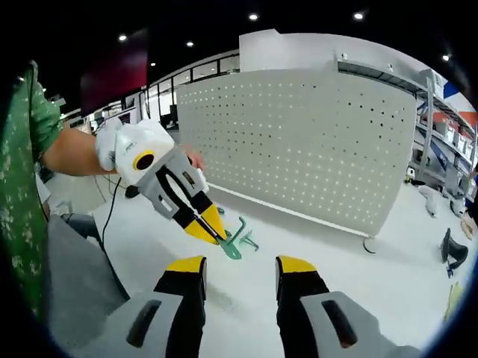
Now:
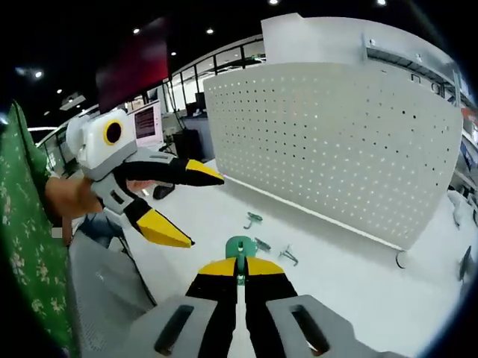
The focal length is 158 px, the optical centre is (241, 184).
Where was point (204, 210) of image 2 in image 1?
hidden
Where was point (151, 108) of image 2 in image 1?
[128, 114]
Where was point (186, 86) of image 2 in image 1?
[162, 98]
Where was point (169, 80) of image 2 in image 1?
[146, 88]
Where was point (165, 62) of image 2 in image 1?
[144, 70]
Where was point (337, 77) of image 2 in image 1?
[296, 80]
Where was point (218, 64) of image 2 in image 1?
[194, 77]
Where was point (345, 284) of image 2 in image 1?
hidden
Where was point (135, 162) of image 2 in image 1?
moved
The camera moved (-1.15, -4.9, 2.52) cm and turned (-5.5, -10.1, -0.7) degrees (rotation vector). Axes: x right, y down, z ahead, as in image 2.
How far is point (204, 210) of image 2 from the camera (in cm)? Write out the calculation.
Same point in image 1: hidden, so can't triangulate
Estimated depth ≈ 46.1 cm
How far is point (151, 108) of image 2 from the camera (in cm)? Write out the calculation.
Same point in image 1: (128, 114)
Lens distortion: too large to triangulate
Estimated depth ≈ 66.5 cm
